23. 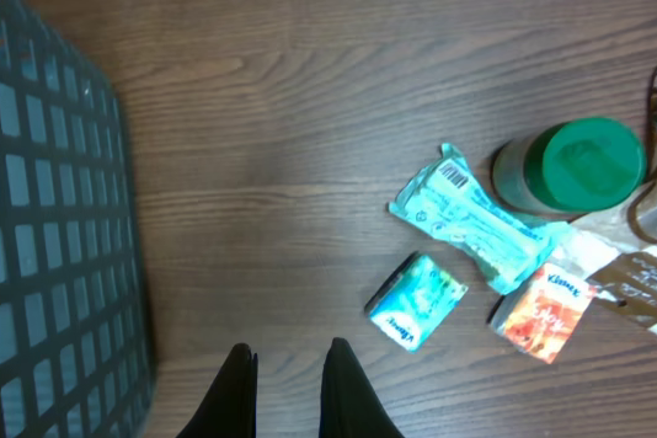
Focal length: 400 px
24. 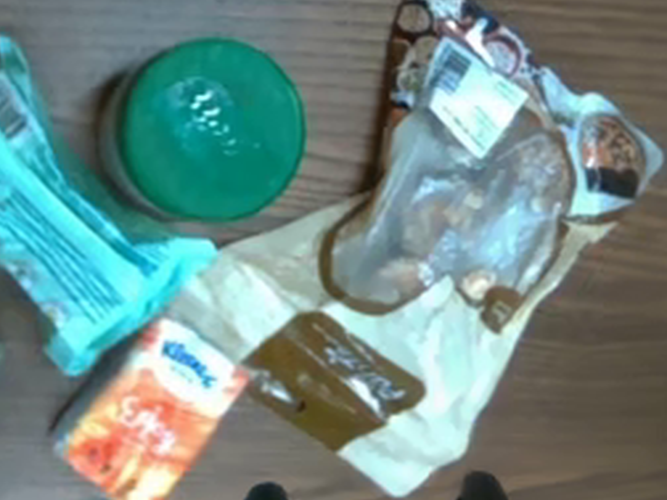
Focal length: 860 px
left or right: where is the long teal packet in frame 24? left
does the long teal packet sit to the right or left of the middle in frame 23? right
